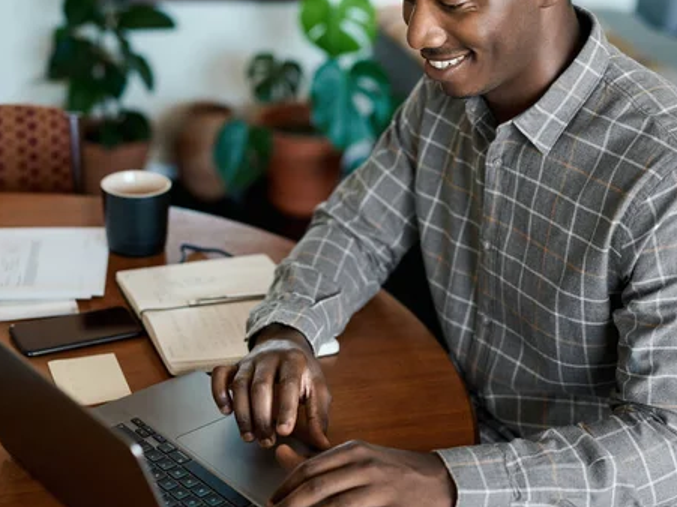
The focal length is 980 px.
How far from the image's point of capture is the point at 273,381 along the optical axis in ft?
3.55

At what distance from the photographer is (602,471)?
1.01 meters

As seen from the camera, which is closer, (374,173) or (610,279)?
(610,279)

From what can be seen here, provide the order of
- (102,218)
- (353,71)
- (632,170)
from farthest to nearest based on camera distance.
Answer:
(353,71), (102,218), (632,170)

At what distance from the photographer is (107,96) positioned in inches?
126

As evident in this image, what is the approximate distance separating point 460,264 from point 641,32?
308cm

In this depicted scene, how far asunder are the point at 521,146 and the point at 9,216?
819 mm

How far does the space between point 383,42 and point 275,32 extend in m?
0.43

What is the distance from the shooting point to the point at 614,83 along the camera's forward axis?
1171mm

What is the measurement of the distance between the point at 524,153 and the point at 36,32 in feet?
8.12

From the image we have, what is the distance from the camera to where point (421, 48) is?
1.17m

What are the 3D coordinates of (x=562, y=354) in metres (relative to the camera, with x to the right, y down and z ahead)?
(0.28, 0.13, 1.22)

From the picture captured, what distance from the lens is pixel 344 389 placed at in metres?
1.16

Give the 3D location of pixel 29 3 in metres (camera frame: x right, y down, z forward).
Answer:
(-1.02, -0.82, 3.22)

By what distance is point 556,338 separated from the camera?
1.21m

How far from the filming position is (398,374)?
120cm

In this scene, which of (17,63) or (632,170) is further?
(17,63)

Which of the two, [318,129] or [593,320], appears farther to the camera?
[318,129]

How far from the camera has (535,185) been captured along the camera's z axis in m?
1.20

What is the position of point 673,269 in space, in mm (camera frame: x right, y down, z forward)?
(352, 17, 1040)

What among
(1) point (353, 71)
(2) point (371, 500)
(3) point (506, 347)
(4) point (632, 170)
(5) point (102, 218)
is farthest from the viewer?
(1) point (353, 71)

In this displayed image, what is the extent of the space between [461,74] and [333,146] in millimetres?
2002

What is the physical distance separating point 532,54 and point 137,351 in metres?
0.60
